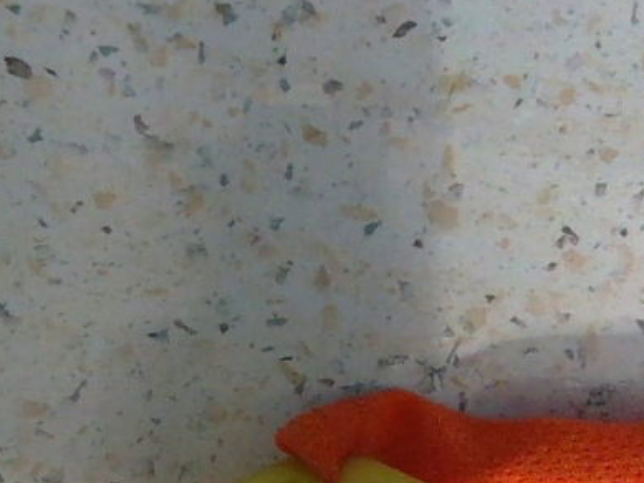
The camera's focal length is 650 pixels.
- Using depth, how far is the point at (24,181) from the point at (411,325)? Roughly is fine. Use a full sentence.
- As the crow flies, the point at (24,181) to the point at (411,325) is 6 centimeters.
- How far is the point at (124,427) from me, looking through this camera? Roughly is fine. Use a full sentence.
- The distance between the lens and the point at (124,427) is 9 centimeters.
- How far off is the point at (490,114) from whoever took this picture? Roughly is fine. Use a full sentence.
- The point at (490,114) is at a depth of 9 centimeters.
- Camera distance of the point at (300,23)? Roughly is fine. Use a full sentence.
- In camera coordinates, the point at (300,23) has a depth of 9 centimeters.
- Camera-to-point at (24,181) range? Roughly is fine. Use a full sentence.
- Relative to the camera, the point at (24,181) sits at a depth of 9 centimeters.
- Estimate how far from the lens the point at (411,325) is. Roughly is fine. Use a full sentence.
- The camera sees the point at (411,325) at a depth of 9 centimeters.
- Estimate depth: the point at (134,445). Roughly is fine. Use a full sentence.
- The point at (134,445) appears at a camera distance of 9 centimeters.
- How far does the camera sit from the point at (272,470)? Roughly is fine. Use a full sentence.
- In this image, the depth of the point at (272,470) is roughly 8 centimeters.
